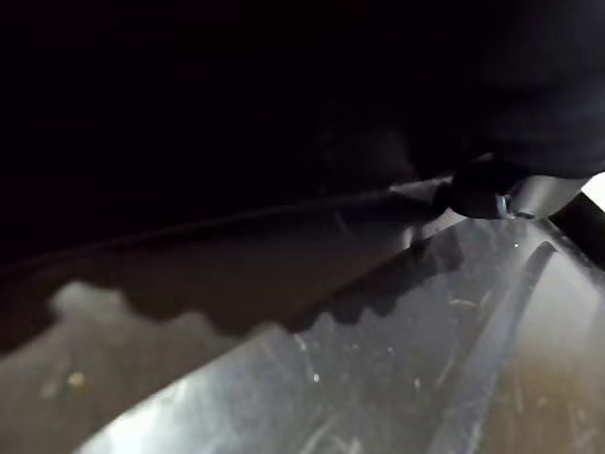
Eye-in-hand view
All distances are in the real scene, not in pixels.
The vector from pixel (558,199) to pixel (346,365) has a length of 72 mm.
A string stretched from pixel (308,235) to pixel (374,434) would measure 43 mm.
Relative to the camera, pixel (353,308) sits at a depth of 76 mm.
